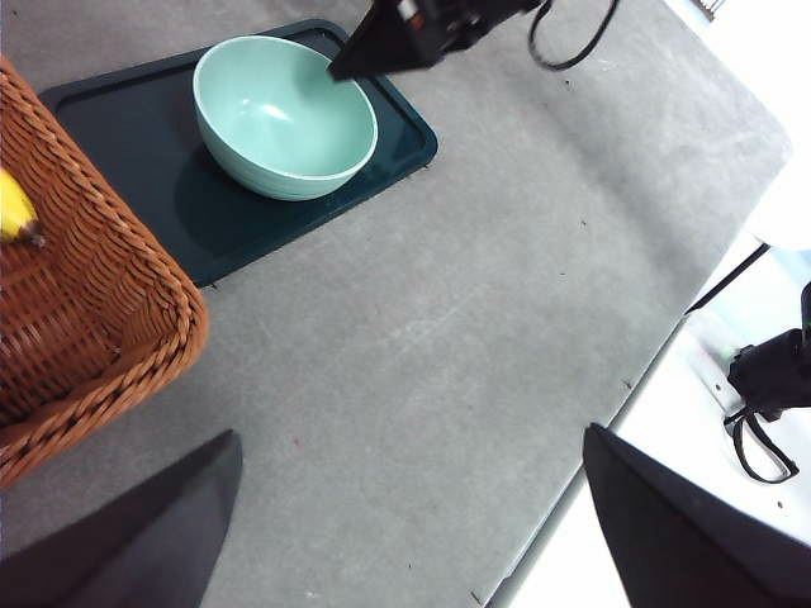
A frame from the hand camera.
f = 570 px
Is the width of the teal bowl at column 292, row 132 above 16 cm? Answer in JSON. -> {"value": false}
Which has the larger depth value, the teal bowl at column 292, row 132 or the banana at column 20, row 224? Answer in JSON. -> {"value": "teal bowl"}
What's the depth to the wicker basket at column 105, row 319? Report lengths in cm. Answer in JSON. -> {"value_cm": 31.5}
